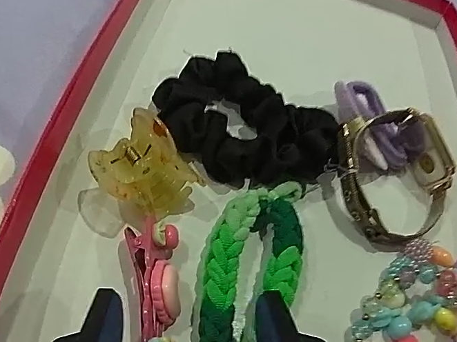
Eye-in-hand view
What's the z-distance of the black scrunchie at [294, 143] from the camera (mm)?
175 millimeters
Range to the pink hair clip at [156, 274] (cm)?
13.8 centimeters
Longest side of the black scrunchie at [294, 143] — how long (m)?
0.077 meters
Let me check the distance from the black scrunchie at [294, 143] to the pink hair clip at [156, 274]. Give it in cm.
8.2 centimeters
